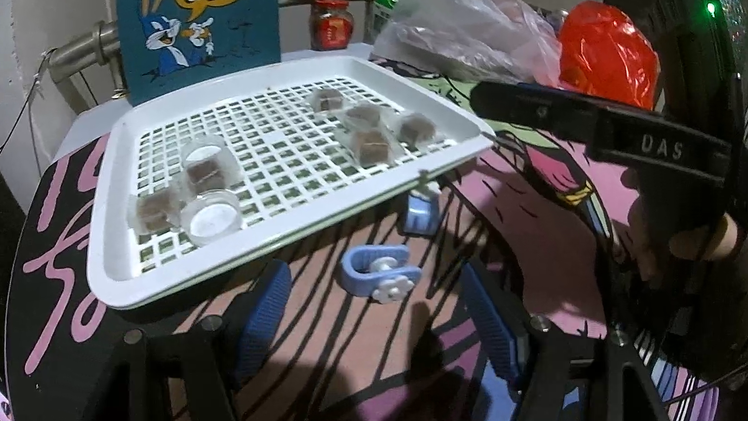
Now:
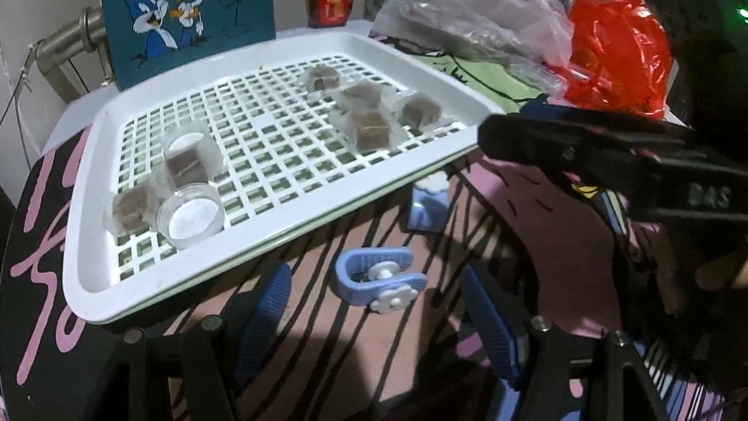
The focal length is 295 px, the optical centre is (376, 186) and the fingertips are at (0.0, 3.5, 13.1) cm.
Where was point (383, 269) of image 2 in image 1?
[383, 264]
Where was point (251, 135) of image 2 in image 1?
[263, 149]
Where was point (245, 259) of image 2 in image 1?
[262, 253]
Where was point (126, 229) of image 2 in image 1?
[149, 229]
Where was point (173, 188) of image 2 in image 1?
[195, 193]
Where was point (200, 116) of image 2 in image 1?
[214, 131]
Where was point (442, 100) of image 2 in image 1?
[436, 119]
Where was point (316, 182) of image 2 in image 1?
[323, 191]
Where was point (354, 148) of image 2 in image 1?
[357, 162]
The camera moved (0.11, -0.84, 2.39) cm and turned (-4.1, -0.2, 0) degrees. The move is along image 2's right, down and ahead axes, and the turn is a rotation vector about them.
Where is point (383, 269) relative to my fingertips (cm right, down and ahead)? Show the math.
Match in image 1: (383, 264)
Lens distortion: small
Without the rotation = (383, 264) rotated by (4.1, 0.2, 0) degrees = (384, 242)
Disparity in y = 242 - 269 = -27 px
Pixels from centre = 242 - 186 = 56 px
Depth = (focal length * move down - pixels from centre * move ahead) / disparity = (295 * (-0.84) - 56 * 2.39) / (-27) = (-247.8 - 133.84) / (-27) = -381.64 / (-27) = 14.1 cm
Right of the camera = (x - centre x) * depth / focal length = (383 - 376) * 14.1 / 295 = 0.3 cm
Down from the camera = (y - centre y) * depth / focal length = (269 - 186) * 14.1 / 295 = 4.0 cm
Offset = (right, down, depth) - fingertips = (0.3, 4.0, 14.1) - (0.0, 3.5, 13.1) = (0.3, 0.5, 1.0) cm
Would closing now pinch that exact spot? maybe
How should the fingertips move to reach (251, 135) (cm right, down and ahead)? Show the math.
Match in image 1: (263, 149)
Lens distortion: too large to triangulate
Estimated depth ≈ 21.3 cm
Right of the camera ≈ -9.7 cm
Down from the camera ≈ -4.0 cm
Offset = (right, down, depth) - fingertips = (-9.7, -4.0, 21.3) - (0.0, 3.5, 13.1) = (-9.7, -7.5, 8.2) cm
Would closing now pinch that exact spot? no
